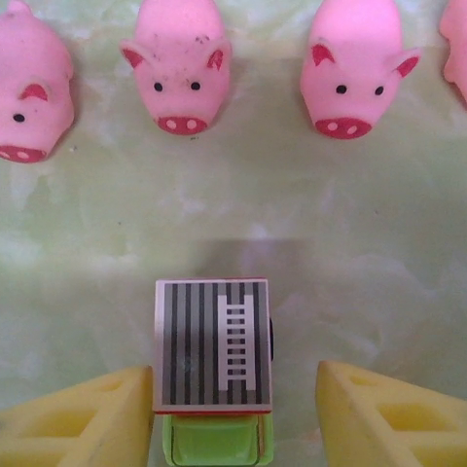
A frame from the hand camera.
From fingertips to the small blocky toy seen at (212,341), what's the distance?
~1.7cm
